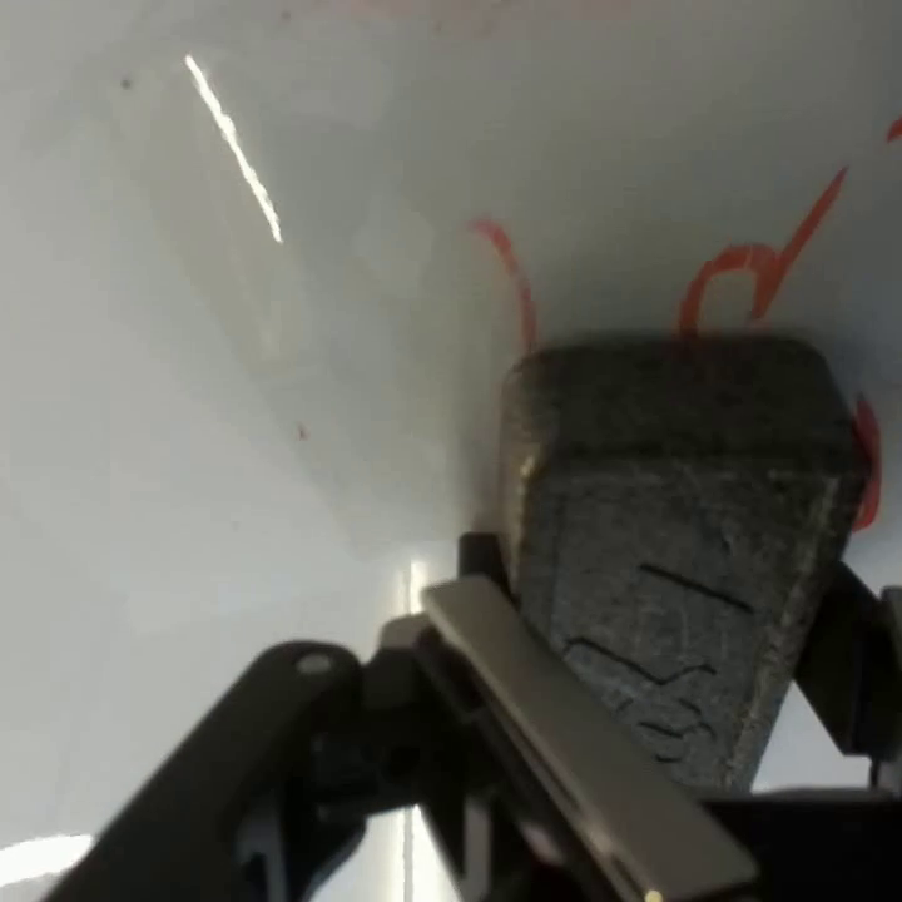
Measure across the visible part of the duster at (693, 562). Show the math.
Physical size: about 4.8 cm
Endpoints: (505, 562), (839, 562)
Size in pixels = 839 - 505 = 334 px
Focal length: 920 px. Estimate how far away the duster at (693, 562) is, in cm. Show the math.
Distance = focal length * physical size / size in pixels = 920 * 4.8 / 334 = 13.2 cm
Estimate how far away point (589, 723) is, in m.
0.094
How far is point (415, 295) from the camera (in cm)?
14.2
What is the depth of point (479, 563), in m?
0.151
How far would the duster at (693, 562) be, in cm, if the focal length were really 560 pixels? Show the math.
Distance = focal length * physical size / size in pixels = 560 * 4.8 / 334 = 8.0 cm
